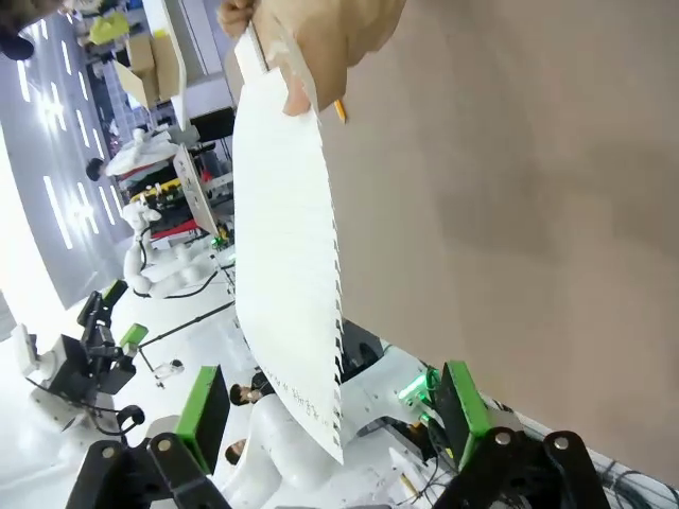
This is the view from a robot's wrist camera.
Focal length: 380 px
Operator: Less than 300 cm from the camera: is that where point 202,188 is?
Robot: Yes.
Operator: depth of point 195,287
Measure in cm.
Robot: 246.2 cm, roughly.
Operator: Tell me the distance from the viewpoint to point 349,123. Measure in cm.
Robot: Its depth is about 43.5 cm.
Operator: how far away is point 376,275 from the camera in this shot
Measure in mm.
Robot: I'd estimate 545 mm.
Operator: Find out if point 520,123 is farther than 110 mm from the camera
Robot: Yes.
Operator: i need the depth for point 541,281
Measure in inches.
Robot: Roughly 11.2 in.
